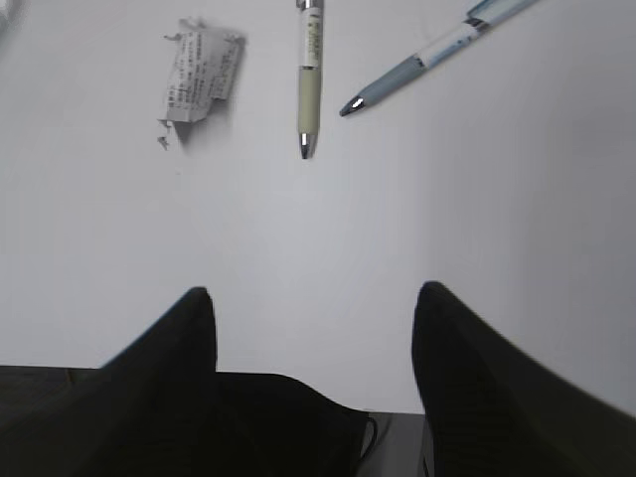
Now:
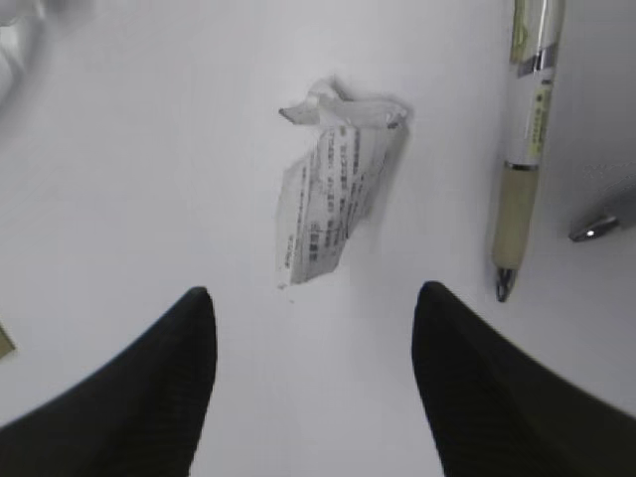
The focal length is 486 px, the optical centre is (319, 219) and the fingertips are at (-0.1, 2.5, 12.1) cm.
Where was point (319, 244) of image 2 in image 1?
[174, 97]
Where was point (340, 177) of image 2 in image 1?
[188, 59]
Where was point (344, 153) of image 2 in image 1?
[191, 46]
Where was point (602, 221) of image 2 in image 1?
[356, 102]
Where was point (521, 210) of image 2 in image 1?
[307, 95]
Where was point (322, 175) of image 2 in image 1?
[178, 59]
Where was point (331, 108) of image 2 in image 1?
[188, 27]
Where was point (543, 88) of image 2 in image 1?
[311, 19]
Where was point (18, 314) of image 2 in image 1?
out of view
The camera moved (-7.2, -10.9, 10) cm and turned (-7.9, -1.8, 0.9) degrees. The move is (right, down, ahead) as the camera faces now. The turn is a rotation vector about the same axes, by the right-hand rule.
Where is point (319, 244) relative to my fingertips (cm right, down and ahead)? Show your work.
Match in image 1: (174, 97)
Lens distortion: small
Corrected for the turn = (174, 97) rotated by (7.9, 1.8, -0.9) degrees = (182, 27)
Disparity in y = 27 - 244 = -217 px
Pixels from centre = 27 - 219 = -192 px
Depth = (focal length * move down - pixels from centre * move ahead) / disparity = (486 * (-10.9) - (-192) * 10) / (-217) = (-5297.4 - (-1920)) / (-217) = -3377.4 / (-217) = 15.6 cm
Right of the camera = (x - centre x) * depth / focal length = (319 - 319) * 15.6 / 486 = 0.0 cm
Down from the camera = (y - centre y) * depth / focal length = (244 - 219) * 15.6 / 486 = 0.8 cm
Offset = (right, down, depth) - fingertips = (0.0, 0.8, 15.6) - (-0.1, 2.5, 12.1) = (0.1, -1.7, 3.5) cm
Between the fingers? no
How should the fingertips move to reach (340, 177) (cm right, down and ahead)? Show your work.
Match in image 1: (188, 59)
Lens distortion: small
Corrected for the turn = (188, 59) rotated by (7.9, 1.8, -0.9) degrees = (194, -15)
Disparity in y = -15 - 177 = -192 px
Pixels from centre = -15 - 219 = -234 px
Depth = (focal length * move down - pixels from centre * move ahead) / disparity = (486 * (-10.9) - (-234) * 10) / (-192) = (-5297.4 - (-2340)) / (-192) = -2957.4 / (-192) = 15.4 cm
Right of the camera = (x - centre x) * depth / focal length = (340 - 319) * 15.4 / 486 = 0.7 cm
Down from the camera = (y - centre y) * depth / focal length = (177 - 219) * 15.4 / 486 = -1.3 cm
Offset = (right, down, depth) - fingertips = (0.7, -1.3, 15.4) - (-0.1, 2.5, 12.1) = (0.8, -3.8, 3.3) cm
Between the fingers? no
